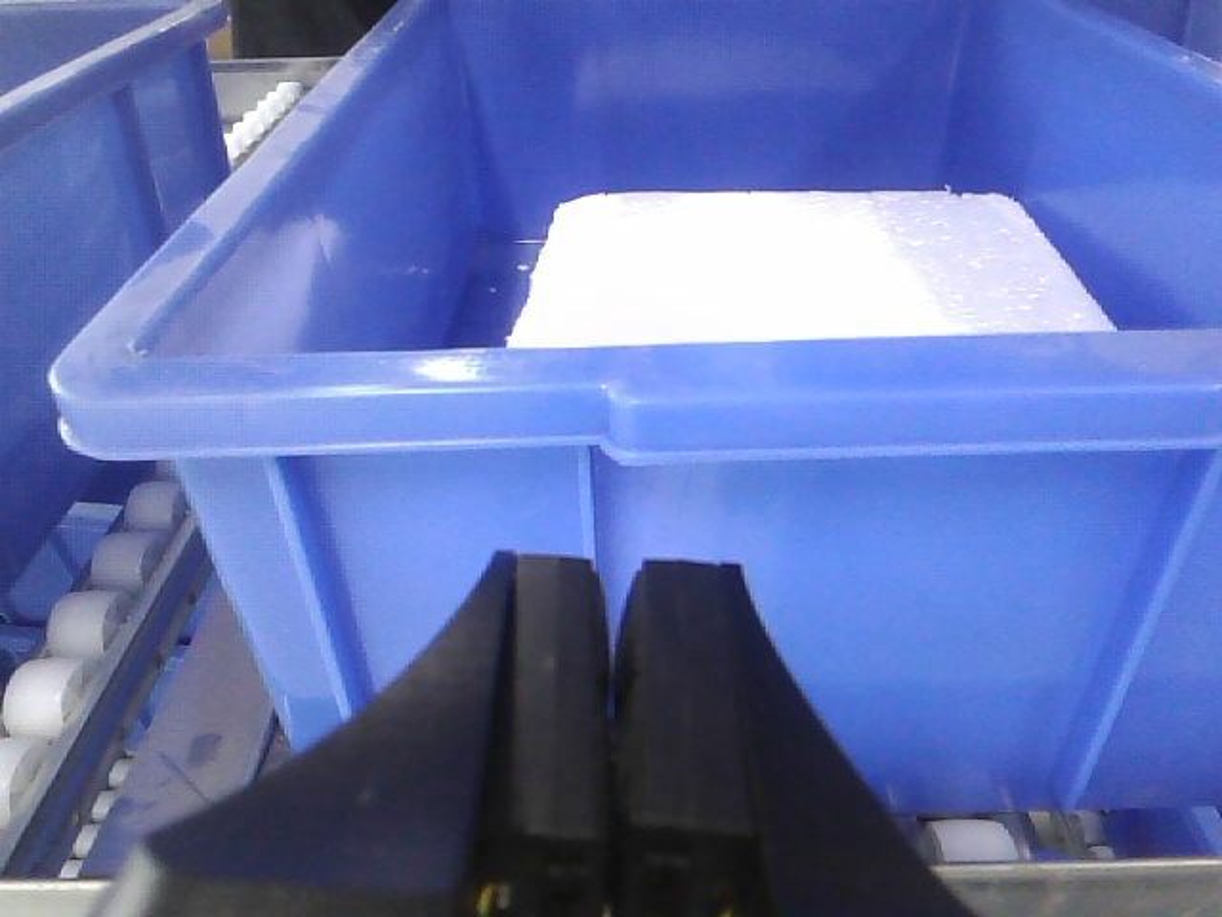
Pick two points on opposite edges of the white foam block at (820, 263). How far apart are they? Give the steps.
Actual size: about 24.5 cm
Opposite edges: (533, 272), (1060, 256)
Size in the image = sqrt((1060 - 533)^2 + (272 - 256)^2) = 527 px
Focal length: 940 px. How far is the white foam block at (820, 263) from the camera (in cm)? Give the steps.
Distance = focal length * actual size / size in the image = 940 * 24.5 / 527 = 43.7 cm
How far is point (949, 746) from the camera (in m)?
0.266
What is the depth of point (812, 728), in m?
0.085
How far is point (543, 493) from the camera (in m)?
0.209
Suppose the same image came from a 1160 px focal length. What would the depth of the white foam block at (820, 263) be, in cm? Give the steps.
Distance = focal length * actual size / size in the image = 1160 * 24.5 / 527 = 53.9 cm
